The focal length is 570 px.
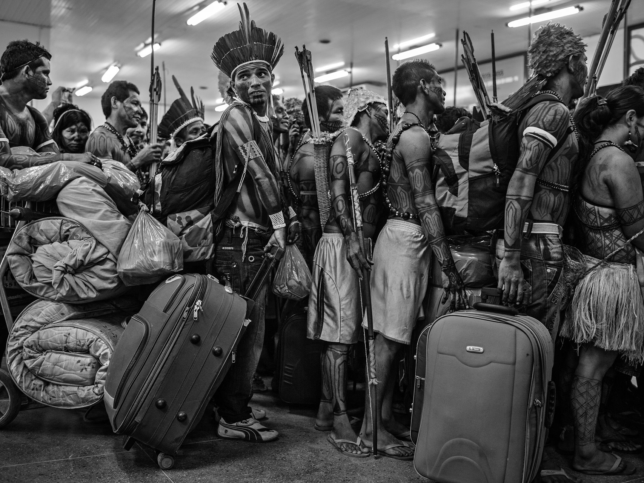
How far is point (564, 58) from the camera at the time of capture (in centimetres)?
240

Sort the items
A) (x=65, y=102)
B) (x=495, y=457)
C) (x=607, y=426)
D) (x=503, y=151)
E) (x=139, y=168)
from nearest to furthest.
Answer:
1. (x=495, y=457)
2. (x=503, y=151)
3. (x=607, y=426)
4. (x=139, y=168)
5. (x=65, y=102)

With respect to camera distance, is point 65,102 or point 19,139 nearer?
point 19,139

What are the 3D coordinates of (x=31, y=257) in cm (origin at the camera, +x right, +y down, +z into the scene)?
(-136, 7, 264)

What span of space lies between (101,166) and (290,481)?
1786mm

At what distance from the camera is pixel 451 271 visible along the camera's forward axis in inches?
96.3

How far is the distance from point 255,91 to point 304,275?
3.02ft

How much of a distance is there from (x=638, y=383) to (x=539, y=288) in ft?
4.55

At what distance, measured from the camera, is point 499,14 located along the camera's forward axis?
30.3 ft

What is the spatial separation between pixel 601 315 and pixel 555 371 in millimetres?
555

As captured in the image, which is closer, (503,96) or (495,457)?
(495,457)

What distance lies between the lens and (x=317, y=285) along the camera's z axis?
280cm

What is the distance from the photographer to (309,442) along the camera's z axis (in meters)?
2.68

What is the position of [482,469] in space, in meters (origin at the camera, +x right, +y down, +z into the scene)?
(0.55, 0.79, 1.97)

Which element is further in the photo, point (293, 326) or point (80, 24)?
point (80, 24)

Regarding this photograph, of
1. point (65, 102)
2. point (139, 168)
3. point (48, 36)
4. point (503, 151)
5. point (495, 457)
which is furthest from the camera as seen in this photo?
point (48, 36)

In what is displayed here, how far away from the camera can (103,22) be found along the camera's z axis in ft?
32.9

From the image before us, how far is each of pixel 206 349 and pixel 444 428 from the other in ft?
3.22

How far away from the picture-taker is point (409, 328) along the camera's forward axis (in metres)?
2.60

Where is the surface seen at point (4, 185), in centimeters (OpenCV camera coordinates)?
(-148, -26, 264)

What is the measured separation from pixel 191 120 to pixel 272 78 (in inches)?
40.8

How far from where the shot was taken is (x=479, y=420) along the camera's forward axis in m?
1.99

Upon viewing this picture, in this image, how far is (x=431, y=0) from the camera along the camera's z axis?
872 centimetres
